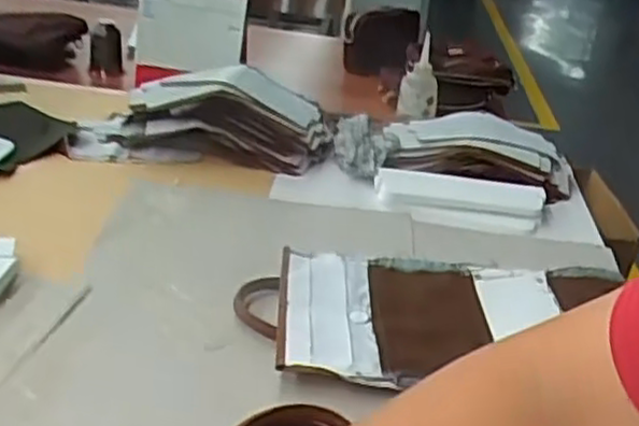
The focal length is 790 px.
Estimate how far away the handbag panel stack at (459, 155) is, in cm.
115.3
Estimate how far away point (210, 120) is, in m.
1.077
